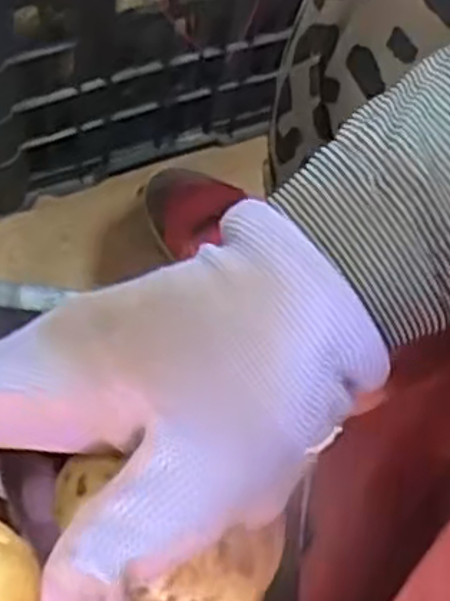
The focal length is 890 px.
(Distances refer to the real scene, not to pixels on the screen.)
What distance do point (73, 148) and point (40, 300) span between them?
31.9 centimetres

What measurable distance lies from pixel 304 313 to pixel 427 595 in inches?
5.14

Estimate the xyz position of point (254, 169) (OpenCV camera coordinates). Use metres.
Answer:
(0.026, -0.116, 0.791)

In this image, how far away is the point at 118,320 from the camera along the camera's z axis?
9.75 inches

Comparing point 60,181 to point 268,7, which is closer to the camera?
point 268,7

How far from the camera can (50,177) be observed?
76.2cm

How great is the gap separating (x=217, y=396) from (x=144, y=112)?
20.49 inches

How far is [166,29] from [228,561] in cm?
47.9

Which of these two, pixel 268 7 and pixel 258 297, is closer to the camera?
pixel 258 297

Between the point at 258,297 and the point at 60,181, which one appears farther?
the point at 60,181

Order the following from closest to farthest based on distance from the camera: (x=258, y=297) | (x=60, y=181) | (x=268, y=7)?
(x=258, y=297), (x=268, y=7), (x=60, y=181)

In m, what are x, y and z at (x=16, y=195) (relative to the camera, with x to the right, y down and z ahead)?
(-0.183, -0.091, 0.770)

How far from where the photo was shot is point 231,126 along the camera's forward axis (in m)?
0.810

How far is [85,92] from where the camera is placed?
0.669 m

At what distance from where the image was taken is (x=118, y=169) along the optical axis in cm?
77.9

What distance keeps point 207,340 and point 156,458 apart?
34 mm

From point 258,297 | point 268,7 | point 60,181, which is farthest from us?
point 60,181

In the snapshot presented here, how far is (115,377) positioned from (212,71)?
522 mm

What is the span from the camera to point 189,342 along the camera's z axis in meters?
0.248

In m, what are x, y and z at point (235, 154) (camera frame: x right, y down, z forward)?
(0.010, -0.133, 0.804)

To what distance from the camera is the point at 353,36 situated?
0.370 m

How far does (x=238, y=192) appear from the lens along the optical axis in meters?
0.777

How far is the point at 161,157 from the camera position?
2.579ft
